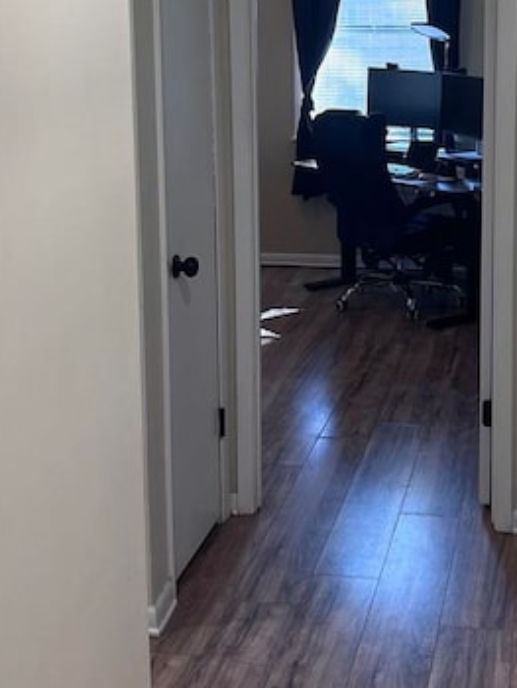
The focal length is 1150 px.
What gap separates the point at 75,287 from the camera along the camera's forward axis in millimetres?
1758

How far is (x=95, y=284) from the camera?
1835 mm

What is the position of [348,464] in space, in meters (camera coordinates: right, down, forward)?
(0.32, 0.42, 4.14)

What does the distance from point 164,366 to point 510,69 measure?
129 centimetres

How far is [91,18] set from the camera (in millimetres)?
1729

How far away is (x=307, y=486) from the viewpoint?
4.00m

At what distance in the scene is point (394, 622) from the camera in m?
3.16

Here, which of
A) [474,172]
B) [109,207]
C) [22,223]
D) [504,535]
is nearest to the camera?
[22,223]

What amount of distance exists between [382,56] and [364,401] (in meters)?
2.43

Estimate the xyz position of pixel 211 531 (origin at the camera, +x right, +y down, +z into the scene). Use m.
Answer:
(-0.14, 0.56, 3.68)

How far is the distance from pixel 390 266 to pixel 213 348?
3.03 metres

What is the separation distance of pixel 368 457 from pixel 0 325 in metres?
2.80

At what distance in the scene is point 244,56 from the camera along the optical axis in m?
3.41

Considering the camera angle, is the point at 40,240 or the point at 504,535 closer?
the point at 40,240

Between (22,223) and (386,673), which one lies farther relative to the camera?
(386,673)

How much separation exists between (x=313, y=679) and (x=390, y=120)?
367 cm

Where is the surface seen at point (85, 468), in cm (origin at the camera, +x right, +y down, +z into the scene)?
(-26, 18, 185)

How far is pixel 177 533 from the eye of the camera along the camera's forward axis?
3.35 m

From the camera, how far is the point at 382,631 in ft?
10.3

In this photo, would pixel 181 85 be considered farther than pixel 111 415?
Yes

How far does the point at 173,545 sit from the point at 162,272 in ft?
2.58

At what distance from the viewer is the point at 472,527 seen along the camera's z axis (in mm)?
3646

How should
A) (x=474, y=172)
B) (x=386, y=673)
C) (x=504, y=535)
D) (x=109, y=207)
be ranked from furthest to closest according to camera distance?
(x=474, y=172), (x=504, y=535), (x=386, y=673), (x=109, y=207)
